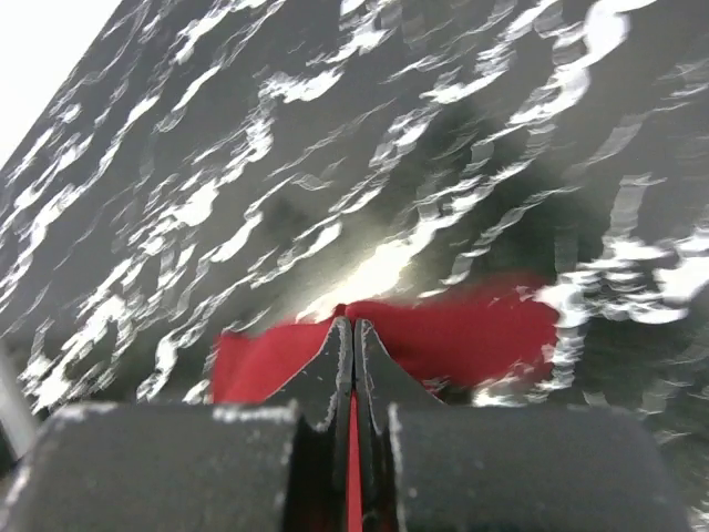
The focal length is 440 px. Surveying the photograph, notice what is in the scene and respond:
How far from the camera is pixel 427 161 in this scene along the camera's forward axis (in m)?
0.316

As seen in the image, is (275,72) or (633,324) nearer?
(633,324)

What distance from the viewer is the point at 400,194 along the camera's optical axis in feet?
1.056

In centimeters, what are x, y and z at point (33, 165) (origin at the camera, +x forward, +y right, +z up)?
(47.5, -36.0, 11.6)

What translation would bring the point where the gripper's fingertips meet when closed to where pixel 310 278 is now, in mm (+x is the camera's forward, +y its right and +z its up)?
(196, -36, 13)

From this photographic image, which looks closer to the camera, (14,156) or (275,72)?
(275,72)

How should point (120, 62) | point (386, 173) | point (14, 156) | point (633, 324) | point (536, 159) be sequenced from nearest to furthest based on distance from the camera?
point (633, 324), point (536, 159), point (386, 173), point (120, 62), point (14, 156)

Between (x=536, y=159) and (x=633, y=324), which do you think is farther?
(x=536, y=159)

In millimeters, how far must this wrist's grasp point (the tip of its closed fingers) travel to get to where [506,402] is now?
187

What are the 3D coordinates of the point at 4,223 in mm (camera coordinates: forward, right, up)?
(488, -403, 54)

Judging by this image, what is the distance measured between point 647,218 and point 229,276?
1.018 feet

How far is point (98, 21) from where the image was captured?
0.449 meters

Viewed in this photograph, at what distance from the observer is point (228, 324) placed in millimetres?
371

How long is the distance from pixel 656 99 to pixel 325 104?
229 mm

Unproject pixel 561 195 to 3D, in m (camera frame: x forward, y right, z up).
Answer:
(0.283, 0.132, 0.049)

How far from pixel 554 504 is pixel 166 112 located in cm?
45.8

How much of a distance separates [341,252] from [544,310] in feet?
0.494

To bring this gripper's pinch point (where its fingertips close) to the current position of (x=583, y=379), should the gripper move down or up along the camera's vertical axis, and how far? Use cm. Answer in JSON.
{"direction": "down", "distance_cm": 4.9}

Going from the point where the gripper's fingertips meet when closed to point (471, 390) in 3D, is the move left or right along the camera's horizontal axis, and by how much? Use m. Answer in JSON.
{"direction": "right", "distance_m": 0.079}

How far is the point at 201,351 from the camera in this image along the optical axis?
380mm

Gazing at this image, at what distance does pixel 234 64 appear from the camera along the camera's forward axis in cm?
38.3

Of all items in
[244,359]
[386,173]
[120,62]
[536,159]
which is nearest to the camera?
[536,159]

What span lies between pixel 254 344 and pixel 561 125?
0.278m

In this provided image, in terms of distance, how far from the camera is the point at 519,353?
0.285 m

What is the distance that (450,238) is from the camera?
0.307 m

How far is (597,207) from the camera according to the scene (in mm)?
274

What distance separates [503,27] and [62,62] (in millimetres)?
457
